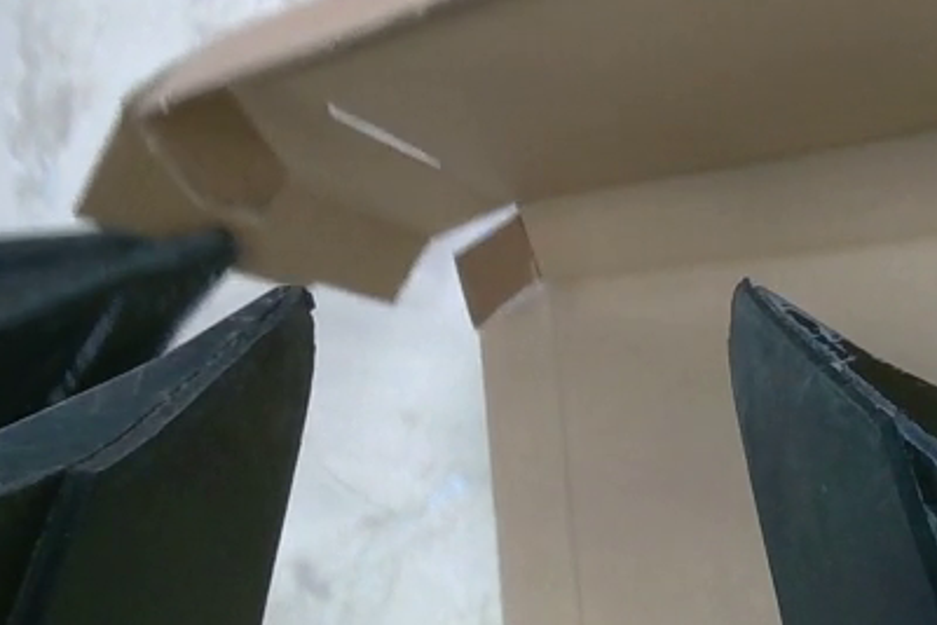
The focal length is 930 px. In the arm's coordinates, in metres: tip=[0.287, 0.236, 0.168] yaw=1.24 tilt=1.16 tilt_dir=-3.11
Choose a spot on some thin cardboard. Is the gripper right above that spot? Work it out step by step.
Thin cardboard: at (888, 52)
Going straight down, the gripper lands at: (852, 320)
Gap right in the image ≈ 0.033 m
Gap up in the image ≈ 0.058 m
Image right, in the arm's axes = (cos(yaw), sin(yaw)) = (cos(1.24), sin(1.24)) = (0.325, 0.946)
Image up, in the arm's axes = (-sin(yaw), cos(yaw)) = (-0.946, 0.325)
Move = gap right * image right + gap up * image up = 0.033 * (0.325, 0.946) + 0.058 * (-0.946, 0.325) = (-0.044, 0.050) m
Target = tip + move = (0.287, 0.236) + (-0.044, 0.050) = (0.243, 0.286) m
Length of the move = sqrt((-0.044)^2 + 0.050^2) = 0.067 m
Lined up (within 0.02 m)? 0.067 >= 0.02, so no
